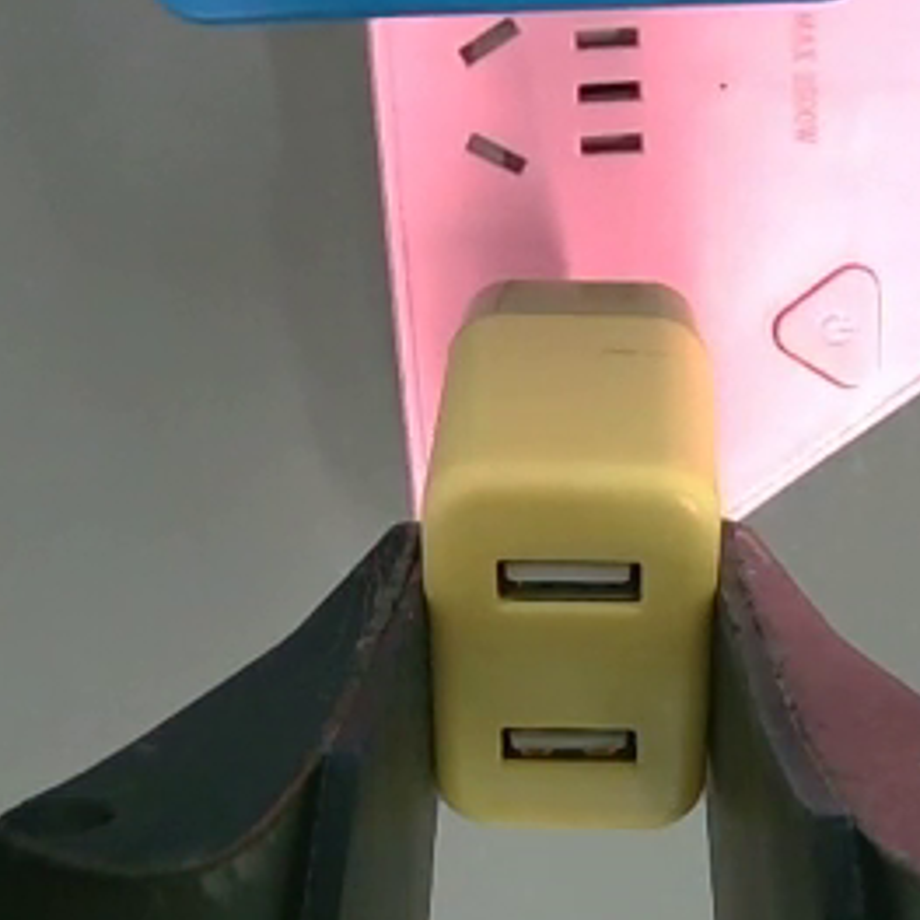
width of the plug at 571,519:
2.6 cm
d(the plug at 571,519, the pink power strip at 876,173):
6.9 cm
the plug at 571,519 measured length:
5.4 cm
the plug at 571,519 depth from viewpoint:
11.9 cm
